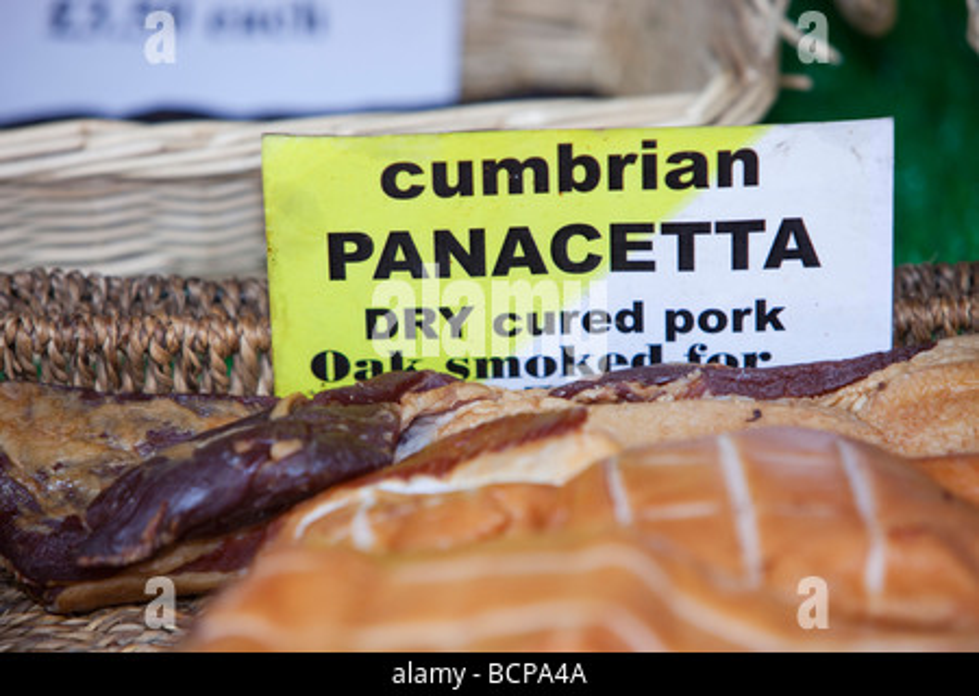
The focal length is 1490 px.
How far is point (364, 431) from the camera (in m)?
0.391
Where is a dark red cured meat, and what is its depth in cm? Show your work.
Pixel: (236, 479)
Edge pixels: (79, 549), (399, 416)
Apparent size = sqrt((399 - 79)**2 + (549 - 416)**2) = 347 px
Real size ~ 8.7 cm
Distance from the camera = focal length * real size / apparent size = 1490 * 8.7 / 347 = 37.4 cm
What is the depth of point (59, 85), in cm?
55.5
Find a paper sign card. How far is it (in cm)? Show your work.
Pixel: (577, 251)
Edge pixels: (268, 264), (890, 238)
Apparent size = sqrt((890 - 268)**2 + (264 - 238)**2) = 623 px
Real size ~ 19.0 cm
Distance from the camera = focal length * real size / apparent size = 1490 * 19.0 / 623 = 45.4 cm
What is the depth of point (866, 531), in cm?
31.8
